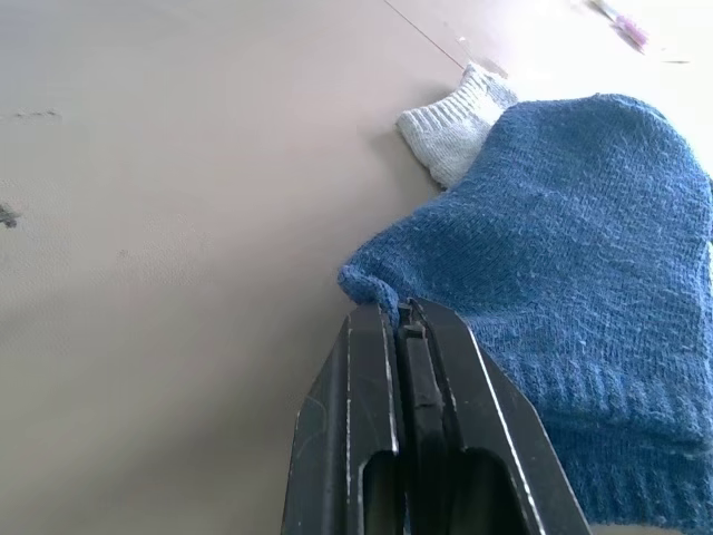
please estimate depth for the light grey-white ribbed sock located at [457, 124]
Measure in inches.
Estimated at 7.2 inches.
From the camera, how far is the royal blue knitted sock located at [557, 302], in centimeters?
Around 11.3 centimeters.
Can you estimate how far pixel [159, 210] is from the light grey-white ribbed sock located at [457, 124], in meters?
Approximately 0.122 meters.
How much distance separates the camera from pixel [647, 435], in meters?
0.094 meters or so.
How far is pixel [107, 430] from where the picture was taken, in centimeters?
Approximately 9.3 centimeters.
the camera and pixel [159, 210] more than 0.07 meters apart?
Yes
